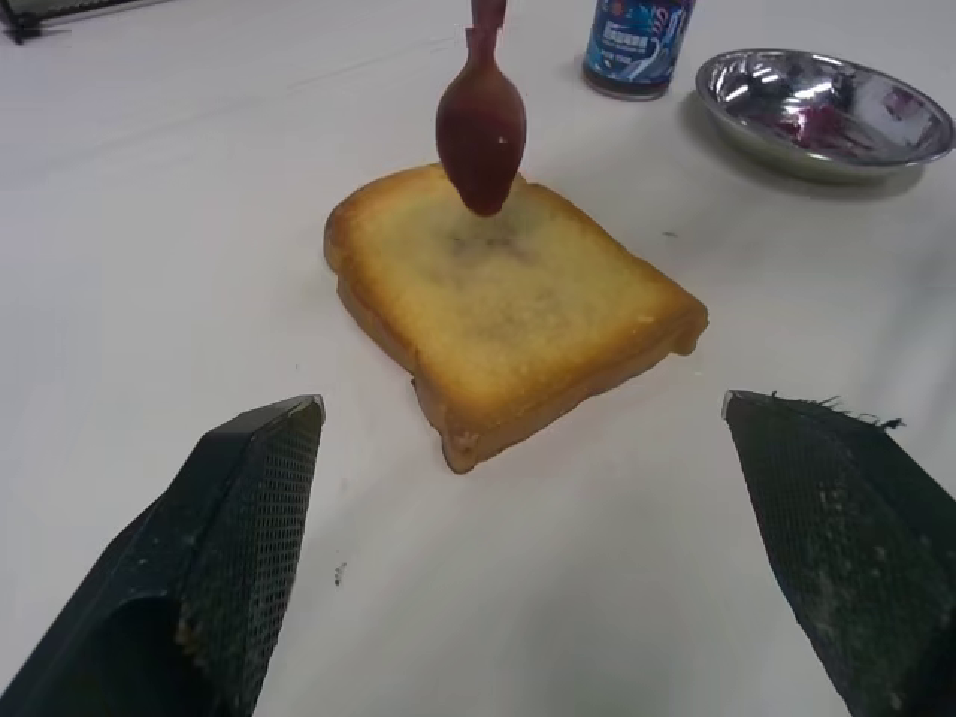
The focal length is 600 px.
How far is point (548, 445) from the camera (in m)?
0.20
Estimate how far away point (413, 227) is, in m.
0.24
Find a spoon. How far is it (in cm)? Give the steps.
Location: (481, 127)
Endpoints: (438, 108), (525, 108)
Size in the image = 525 - 438 = 87 px
True size: about 2.8 cm
Distance from the camera = focal length * true size / size in the image = 600 * 2.8 / 87 = 19.3 cm
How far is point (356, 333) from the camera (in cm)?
22.5
